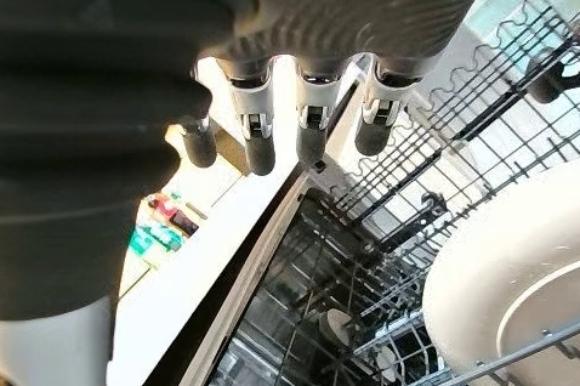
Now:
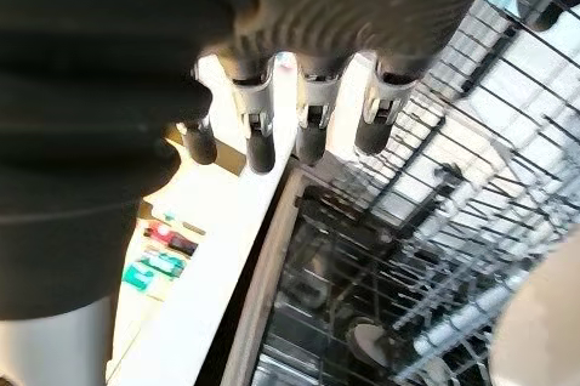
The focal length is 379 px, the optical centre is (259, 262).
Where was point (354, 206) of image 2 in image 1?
[348, 214]
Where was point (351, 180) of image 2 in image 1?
[349, 189]
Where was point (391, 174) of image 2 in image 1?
[385, 190]
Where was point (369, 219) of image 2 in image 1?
[358, 228]
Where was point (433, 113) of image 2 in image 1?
[430, 146]
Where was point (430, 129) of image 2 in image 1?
[425, 159]
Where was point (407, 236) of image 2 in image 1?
[387, 250]
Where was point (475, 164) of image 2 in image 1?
[456, 197]
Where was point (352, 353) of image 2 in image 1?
[321, 332]
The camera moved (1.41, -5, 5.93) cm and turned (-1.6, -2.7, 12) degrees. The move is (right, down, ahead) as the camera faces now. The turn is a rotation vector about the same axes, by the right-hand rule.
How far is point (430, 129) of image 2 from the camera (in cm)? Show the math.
Match in image 1: (425, 159)
Lens distortion: small
Corrected for the turn = (425, 159) rotated by (1.6, 2.7, -12) degrees = (421, 110)
Shift in y = 110 - 129 = -19 px
Pixels from centre = 110 - 262 = -152 px
Depth = (focal length * move down - pixels from centre * move ahead) / shift = (379 * (-5) - (-152) * 5.93) / (-19) = (-1895 - (-901.36)) / (-19) = -993.64 / (-19) = 52.3 cm
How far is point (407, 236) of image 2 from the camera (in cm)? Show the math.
Match in image 1: (387, 250)
Lens distortion: small
Corrected for the turn = (387, 250) rotated by (1.6, 2.7, -12) degrees = (401, 210)
Shift in y = 210 - 236 = -26 px
Pixels from centre = 210 - 262 = -52 px
Depth = (focal length * move down - pixels from centre * move ahead) / shift = (379 * (-5) - (-52) * 5.93) / (-26) = (-1895 - (-308.36)) / (-26) = -1586.64 / (-26) = 61.0 cm
